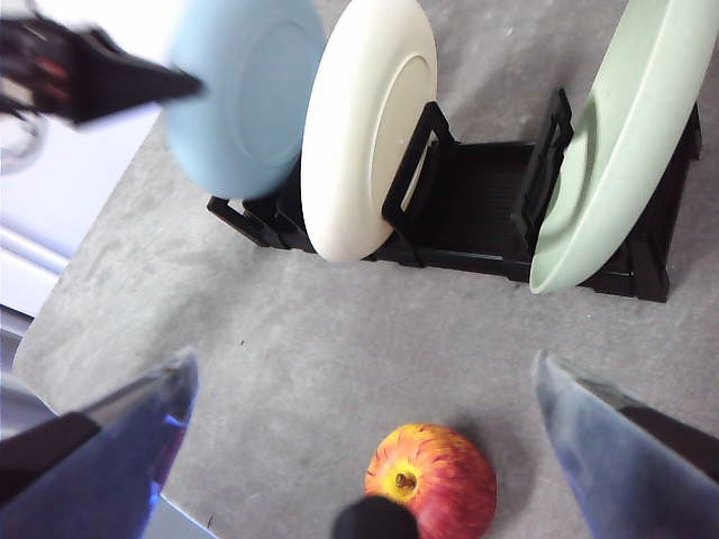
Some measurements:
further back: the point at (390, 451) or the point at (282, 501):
the point at (282, 501)
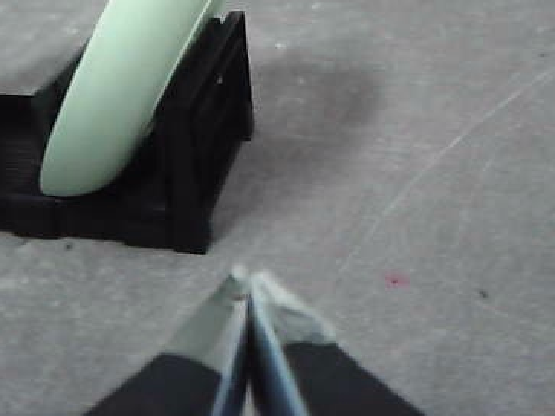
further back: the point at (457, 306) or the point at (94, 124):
the point at (457, 306)
